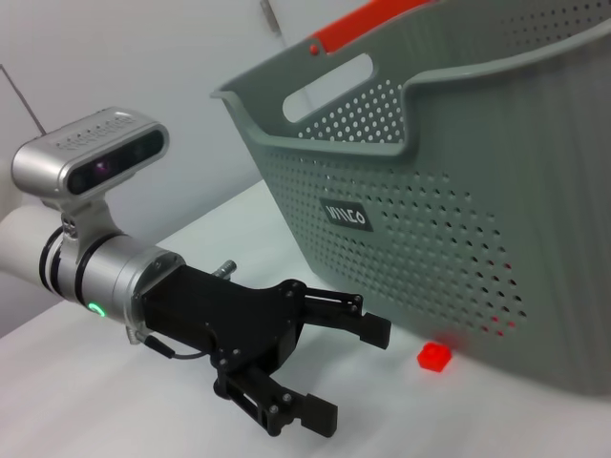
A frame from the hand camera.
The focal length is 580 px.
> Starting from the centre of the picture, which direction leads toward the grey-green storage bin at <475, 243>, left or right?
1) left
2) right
2
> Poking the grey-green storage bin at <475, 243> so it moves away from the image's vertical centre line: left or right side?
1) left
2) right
1
